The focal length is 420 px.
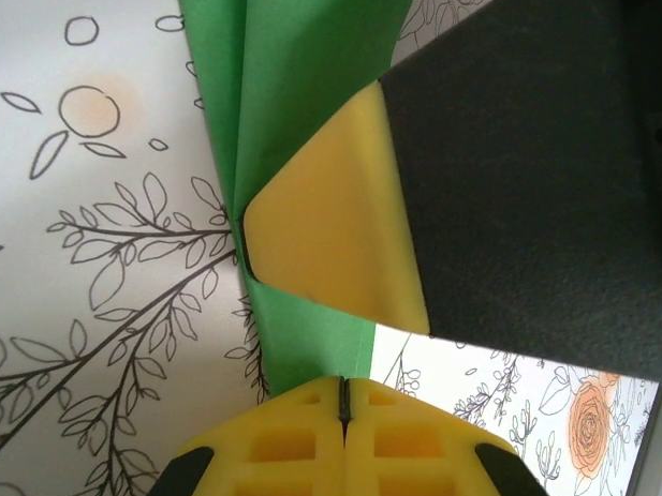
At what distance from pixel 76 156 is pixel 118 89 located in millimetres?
15

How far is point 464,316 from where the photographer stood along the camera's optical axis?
55 mm

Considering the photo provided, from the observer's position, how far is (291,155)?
0.09 meters

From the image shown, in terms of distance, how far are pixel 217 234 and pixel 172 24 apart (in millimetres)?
42

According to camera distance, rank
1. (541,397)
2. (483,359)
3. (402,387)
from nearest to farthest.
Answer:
(402,387)
(483,359)
(541,397)

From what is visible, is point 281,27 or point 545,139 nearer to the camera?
point 545,139

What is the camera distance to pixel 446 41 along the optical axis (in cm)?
5.4

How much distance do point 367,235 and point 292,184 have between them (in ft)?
0.06

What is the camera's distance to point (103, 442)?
6.9 centimetres

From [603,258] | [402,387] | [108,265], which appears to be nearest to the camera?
[603,258]

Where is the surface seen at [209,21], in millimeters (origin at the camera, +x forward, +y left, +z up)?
(84, 24, 46)

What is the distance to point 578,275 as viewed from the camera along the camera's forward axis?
51 mm

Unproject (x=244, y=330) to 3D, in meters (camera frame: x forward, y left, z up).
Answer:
(0.086, 0.018, -0.017)

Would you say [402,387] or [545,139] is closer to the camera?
[545,139]

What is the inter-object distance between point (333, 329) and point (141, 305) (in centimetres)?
4.1

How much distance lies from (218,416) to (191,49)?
7.2cm

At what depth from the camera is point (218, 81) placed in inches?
3.33

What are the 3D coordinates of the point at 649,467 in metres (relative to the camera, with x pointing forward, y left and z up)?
(0.213, -0.165, -0.114)

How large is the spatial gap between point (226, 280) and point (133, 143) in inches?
1.21

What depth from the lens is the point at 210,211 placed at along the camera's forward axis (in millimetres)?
83

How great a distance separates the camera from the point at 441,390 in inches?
4.76

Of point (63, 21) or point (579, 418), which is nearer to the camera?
point (63, 21)

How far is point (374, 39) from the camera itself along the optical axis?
0.354 feet
